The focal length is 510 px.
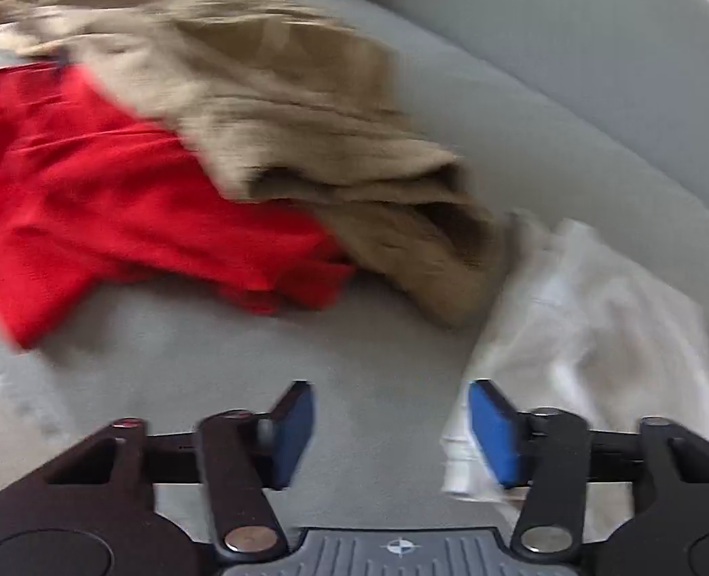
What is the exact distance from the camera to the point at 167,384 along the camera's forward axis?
20.4cm

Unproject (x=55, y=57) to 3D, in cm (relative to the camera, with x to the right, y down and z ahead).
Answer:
(-21.2, -15.5, 27.8)

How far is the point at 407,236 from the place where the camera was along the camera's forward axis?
0.834 feet

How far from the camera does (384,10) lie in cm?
57.1

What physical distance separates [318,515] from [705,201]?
664 mm

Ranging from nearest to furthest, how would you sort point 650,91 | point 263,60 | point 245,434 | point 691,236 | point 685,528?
point 685,528 < point 245,434 < point 263,60 < point 691,236 < point 650,91

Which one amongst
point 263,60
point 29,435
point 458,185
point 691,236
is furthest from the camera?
point 691,236

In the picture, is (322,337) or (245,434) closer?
(245,434)

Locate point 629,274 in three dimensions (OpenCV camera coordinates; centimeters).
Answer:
(22.9, -1.0, 37.8)

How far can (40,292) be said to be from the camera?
0.20 m

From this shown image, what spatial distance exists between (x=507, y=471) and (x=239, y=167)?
0.14 meters

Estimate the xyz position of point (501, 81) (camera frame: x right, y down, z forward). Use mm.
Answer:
(168, -241, 536)

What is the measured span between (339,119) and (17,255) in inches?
6.85

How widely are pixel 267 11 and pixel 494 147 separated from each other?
0.24 m

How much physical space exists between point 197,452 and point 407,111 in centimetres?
38.8

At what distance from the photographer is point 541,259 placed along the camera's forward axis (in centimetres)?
33.5

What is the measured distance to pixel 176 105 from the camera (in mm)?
197

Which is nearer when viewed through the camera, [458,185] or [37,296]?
[37,296]

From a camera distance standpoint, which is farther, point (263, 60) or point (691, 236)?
point (691, 236)

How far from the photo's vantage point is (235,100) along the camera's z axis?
7.89 inches

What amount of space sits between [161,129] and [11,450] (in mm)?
156

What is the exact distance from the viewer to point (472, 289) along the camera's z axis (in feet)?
0.87

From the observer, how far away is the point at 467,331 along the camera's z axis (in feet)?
0.88
